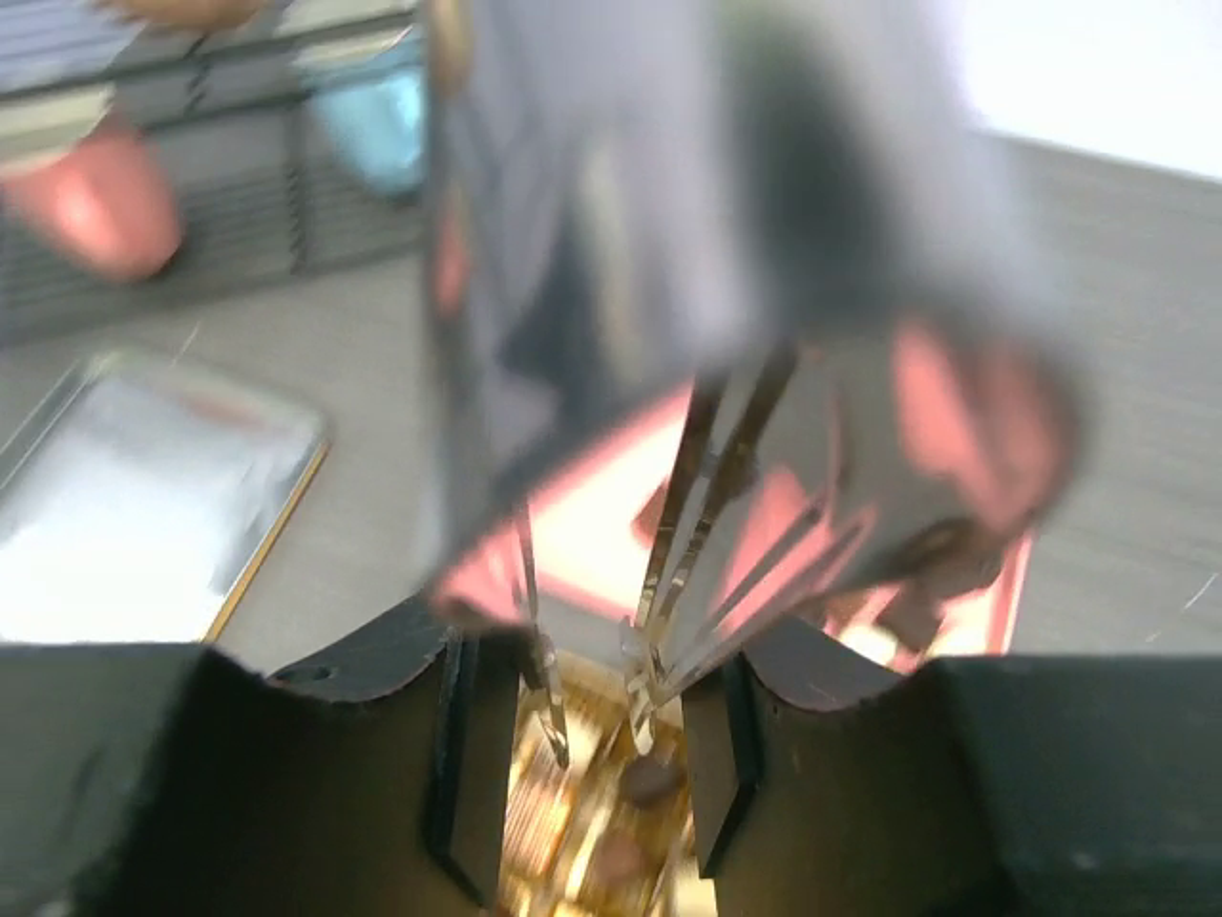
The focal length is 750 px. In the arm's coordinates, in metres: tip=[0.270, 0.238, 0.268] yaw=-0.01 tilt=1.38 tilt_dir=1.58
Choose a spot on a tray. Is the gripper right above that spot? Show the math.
Tray: at (155, 476)
Going straight down, the gripper lands at: (640, 730)
Error right in the picture ≈ -0.290 m
Error up in the picture ≈ 0.146 m
Picture right, in the arm's axes = (cos(yaw), sin(yaw)) = (cos(-0.01), sin(-0.01)) = (1.000, -0.010)
Picture up, in the arm's axes = (-sin(yaw), cos(yaw)) = (0.010, 1.000)
Move = error right × picture right + error up × picture up = -0.290 × (1.000, -0.010) + 0.146 × (0.010, 1.000) = (-0.289, 0.149) m
Target = tip + move = (0.270, 0.238) + (-0.289, 0.149) = (-0.019, 0.387) m
Distance to move = √((-0.289)² + 0.149²) = 0.325 m
Lined up (within 0.02 m)? 0.325 ≥ 0.02, so no
